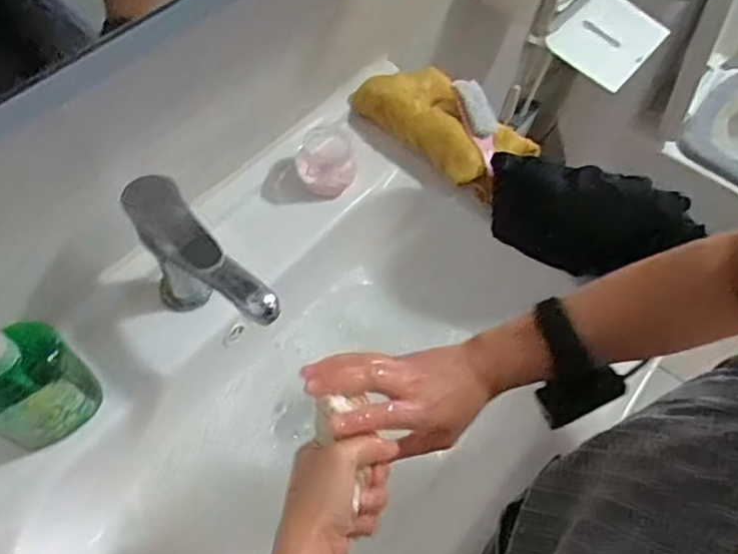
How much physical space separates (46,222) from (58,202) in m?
0.022

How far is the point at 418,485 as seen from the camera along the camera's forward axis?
2.155 ft

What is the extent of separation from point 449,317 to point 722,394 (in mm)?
459

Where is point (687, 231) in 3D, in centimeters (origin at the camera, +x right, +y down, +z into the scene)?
(32.7, -4.6, 62.1)

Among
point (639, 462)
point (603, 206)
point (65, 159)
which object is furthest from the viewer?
point (603, 206)

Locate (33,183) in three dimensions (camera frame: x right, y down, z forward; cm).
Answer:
(-31.1, -8.6, 55.6)

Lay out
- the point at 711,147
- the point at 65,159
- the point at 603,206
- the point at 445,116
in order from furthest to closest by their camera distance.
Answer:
the point at 711,147 > the point at 445,116 > the point at 603,206 > the point at 65,159

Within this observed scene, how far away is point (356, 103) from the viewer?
72.0 cm

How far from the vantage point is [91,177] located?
1.924 feet

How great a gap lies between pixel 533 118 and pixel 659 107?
0.263 meters

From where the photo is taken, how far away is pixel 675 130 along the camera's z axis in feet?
4.408

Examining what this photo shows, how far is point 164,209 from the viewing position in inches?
19.30

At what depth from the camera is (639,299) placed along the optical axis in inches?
17.87

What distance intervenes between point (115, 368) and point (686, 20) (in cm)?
114.4

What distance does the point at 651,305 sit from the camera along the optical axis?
17.84 inches

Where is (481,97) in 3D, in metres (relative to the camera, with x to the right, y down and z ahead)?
(0.133, -0.212, 0.712)

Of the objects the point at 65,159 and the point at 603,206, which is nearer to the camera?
the point at 65,159

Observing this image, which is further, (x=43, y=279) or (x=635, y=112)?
(x=635, y=112)

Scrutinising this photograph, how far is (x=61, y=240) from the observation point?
58.3 centimetres

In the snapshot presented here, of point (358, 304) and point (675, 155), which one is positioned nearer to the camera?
point (358, 304)

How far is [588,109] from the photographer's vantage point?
1274mm

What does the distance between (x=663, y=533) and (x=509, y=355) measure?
250mm

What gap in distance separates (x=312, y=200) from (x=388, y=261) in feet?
0.379
